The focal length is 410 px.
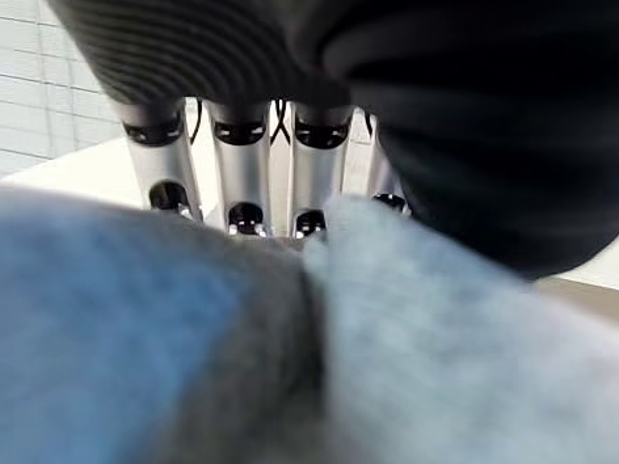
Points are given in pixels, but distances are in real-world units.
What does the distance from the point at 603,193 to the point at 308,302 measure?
0.053m

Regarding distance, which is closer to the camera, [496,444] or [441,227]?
[496,444]

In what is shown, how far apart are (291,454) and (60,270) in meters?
0.048

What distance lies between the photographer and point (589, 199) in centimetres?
7.3

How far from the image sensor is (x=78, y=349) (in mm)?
58

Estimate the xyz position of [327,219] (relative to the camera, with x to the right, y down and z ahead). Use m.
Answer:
(0.004, -0.003, 0.105)

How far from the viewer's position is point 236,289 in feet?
0.247

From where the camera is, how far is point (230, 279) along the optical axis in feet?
0.248

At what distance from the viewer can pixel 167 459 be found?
0.058m

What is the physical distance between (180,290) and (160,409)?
0.067 ft

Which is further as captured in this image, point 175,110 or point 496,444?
point 175,110

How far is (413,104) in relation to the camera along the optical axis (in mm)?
67

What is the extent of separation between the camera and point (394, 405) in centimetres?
6.4

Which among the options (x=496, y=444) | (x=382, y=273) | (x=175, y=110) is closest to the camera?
(x=496, y=444)

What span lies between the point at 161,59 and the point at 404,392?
0.247ft

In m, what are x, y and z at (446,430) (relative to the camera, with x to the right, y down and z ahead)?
(0.020, 0.030, 0.060)

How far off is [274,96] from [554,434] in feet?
0.262

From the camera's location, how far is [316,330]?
0.263 ft

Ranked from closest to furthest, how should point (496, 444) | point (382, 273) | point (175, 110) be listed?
point (496, 444), point (382, 273), point (175, 110)

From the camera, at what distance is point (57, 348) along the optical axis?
5.7 cm

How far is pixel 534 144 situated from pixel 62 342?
77mm

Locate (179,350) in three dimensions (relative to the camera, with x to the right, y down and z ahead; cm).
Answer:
(-2.2, 2.0, 6.5)
